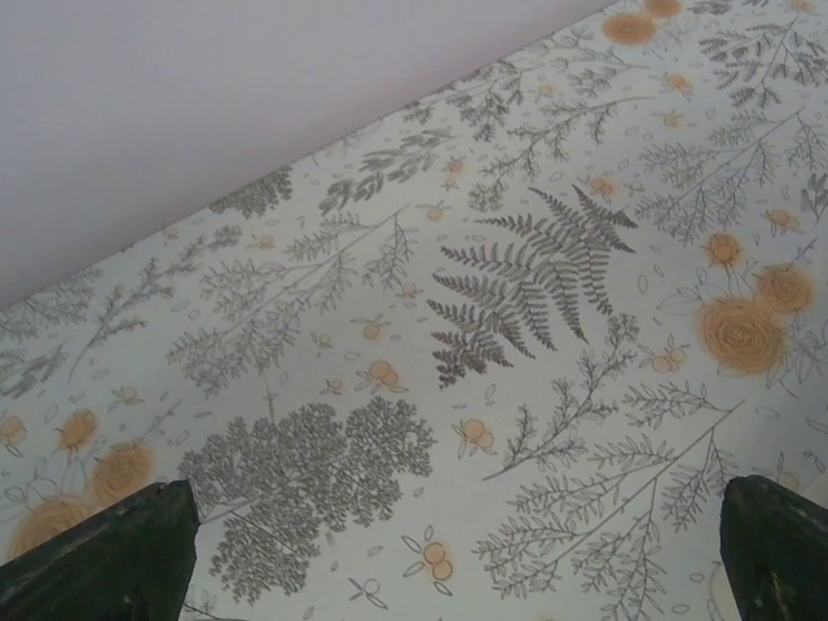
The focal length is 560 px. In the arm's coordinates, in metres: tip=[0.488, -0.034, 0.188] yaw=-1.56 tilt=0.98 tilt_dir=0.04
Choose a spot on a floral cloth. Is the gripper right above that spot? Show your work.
Floral cloth: at (585, 298)
Where the gripper would land: (477, 593)
Offset right in the picture ≈ 0.065 m
Offset up in the picture ≈ 0.149 m
Picture right, in the arm's axes = (cos(yaw), sin(yaw)) = (cos(-1.56), sin(-1.56)) = (0.011, -1.000)
Picture up, in the arm's axes = (-sin(yaw), cos(yaw)) = (1.000, 0.011)
Move = offset right × picture right + offset up × picture up = 0.065 × (0.011, -1.000) + 0.149 × (1.000, 0.011) = (0.150, -0.063) m
Target = tip + move = (0.488, -0.034) + (0.150, -0.063) = (0.638, -0.097) m
Distance to move = √(0.150² + (-0.063)²) = 0.163 m
Lined up (within 0.02 m)? 0.163 ≥ 0.02, so no
